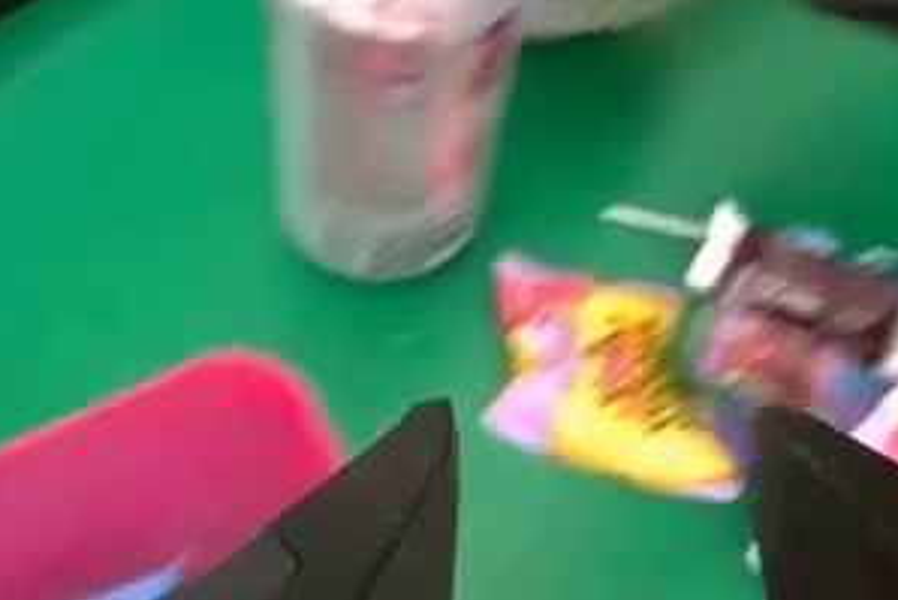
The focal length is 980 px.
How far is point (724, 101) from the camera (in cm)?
38.9
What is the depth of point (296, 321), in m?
0.308
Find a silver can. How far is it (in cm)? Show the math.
Position in the image: (387, 49)
Endpoints: (272, 55), (516, 55)
Apparent size = 516 - 272 = 244 px
True size ≈ 6.3 cm
Distance = focal length * true size / apparent size = 980 * 6.3 / 244 = 25.3 cm
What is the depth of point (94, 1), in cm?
37.0
